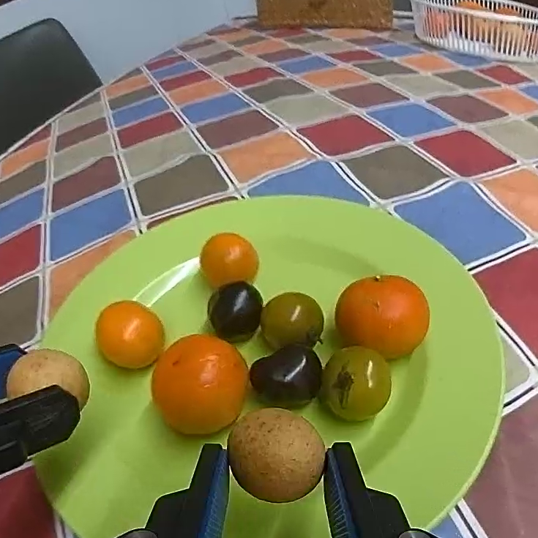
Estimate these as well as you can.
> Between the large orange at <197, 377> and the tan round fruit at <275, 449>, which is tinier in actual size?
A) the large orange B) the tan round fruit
B
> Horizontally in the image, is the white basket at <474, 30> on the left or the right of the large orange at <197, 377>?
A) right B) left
A
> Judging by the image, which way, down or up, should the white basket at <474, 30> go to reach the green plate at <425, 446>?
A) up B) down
B
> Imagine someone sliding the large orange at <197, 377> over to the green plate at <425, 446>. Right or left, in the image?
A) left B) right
B
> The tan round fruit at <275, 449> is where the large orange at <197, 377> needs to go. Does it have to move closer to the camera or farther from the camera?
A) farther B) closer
B
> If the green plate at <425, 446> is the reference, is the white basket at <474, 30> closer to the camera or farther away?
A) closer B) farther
B
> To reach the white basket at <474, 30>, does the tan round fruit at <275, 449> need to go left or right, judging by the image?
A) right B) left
A
